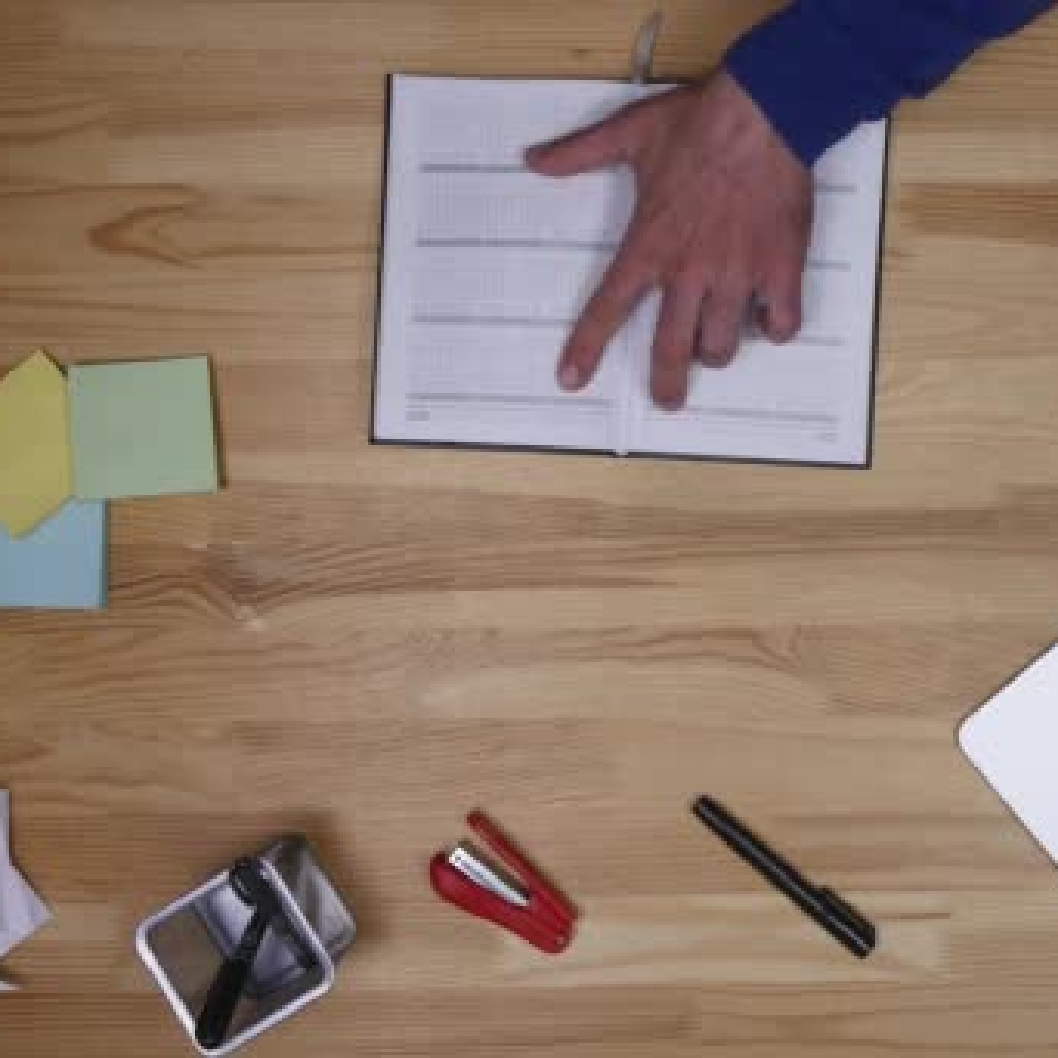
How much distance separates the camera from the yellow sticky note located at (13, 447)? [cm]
107.1 cm

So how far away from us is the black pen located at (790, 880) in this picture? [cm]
105.8 cm

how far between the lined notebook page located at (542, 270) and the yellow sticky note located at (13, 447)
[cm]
32.3 cm

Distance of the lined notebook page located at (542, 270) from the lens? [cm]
107.0 cm

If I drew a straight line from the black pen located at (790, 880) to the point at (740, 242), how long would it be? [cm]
36.4 cm

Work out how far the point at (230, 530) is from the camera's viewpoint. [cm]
107.8 cm

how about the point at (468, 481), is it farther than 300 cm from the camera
no

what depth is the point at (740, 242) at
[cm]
104.4 cm

